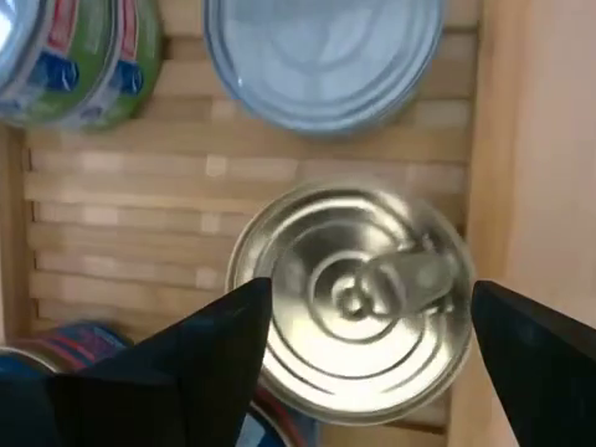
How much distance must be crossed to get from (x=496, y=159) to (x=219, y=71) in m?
0.103

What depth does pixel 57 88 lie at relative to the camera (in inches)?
6.05

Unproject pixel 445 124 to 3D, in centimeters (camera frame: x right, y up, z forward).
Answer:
(5.8, 3.9, 15.3)

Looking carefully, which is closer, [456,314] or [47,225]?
[456,314]

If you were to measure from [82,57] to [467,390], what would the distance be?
0.625 feet

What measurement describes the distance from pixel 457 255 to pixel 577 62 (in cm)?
9.5

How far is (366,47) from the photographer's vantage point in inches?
4.82

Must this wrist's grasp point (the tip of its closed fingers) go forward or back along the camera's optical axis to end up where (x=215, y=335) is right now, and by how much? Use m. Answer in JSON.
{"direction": "back", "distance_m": 0.035}

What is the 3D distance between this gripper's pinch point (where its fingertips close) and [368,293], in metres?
0.012

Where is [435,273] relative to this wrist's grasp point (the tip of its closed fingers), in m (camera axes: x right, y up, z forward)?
(0.020, 0.005, 0.008)

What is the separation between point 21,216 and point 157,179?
3.19 inches

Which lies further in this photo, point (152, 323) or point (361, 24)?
point (152, 323)

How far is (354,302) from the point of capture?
4.85 inches

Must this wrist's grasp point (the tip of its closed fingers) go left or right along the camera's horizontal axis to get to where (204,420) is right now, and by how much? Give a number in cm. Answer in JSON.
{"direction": "left", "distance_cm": 3.4}

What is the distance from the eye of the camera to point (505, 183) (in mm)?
148

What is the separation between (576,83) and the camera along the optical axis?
0.143 meters

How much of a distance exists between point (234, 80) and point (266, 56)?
1.4 centimetres

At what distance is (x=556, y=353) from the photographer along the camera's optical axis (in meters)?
0.063

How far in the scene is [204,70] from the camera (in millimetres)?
182

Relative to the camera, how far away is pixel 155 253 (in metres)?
0.198

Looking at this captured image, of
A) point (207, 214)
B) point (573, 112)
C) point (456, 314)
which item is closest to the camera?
point (456, 314)

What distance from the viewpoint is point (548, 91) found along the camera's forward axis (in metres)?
0.146

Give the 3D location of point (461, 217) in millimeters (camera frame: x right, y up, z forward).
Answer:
(64, 2, 153)

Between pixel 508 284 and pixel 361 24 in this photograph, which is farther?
pixel 508 284

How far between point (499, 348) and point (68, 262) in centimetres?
20.6

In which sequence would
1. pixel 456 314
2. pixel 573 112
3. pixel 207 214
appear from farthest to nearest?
pixel 207 214
pixel 573 112
pixel 456 314

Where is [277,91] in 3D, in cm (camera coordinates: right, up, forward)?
(-0.6, 4.3, 13.3)
